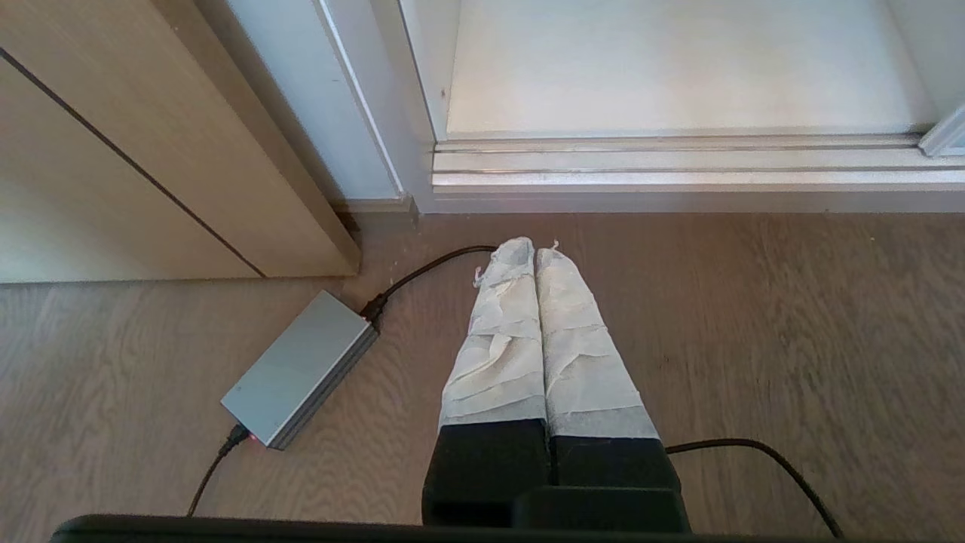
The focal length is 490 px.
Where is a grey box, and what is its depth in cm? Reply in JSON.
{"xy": [280, 393], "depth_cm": 66.5}
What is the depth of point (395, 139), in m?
0.664
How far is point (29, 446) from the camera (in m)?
0.730
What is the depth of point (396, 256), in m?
0.808
